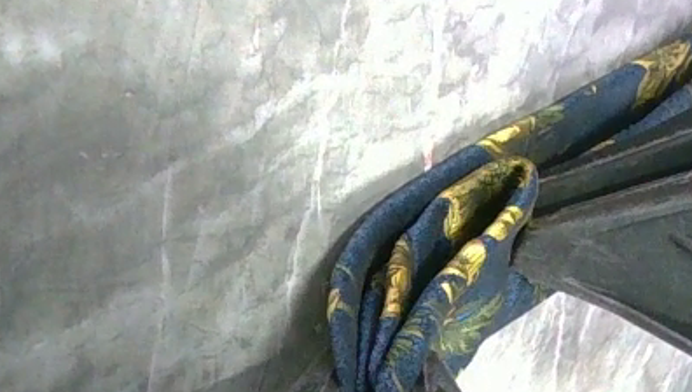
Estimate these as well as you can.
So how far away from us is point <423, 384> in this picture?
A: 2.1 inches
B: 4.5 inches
B: 4.5 inches
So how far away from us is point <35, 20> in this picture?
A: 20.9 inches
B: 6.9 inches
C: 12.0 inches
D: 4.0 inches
D: 4.0 inches
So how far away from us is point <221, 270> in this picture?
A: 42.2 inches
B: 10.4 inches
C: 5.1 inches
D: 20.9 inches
C: 5.1 inches
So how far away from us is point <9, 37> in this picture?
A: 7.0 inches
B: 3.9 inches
B: 3.9 inches
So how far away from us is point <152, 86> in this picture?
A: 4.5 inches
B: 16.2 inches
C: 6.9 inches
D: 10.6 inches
A: 4.5 inches
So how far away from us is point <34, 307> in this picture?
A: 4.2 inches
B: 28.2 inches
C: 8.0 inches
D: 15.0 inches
A: 4.2 inches
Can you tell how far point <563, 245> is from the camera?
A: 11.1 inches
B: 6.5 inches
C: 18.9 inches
B: 6.5 inches
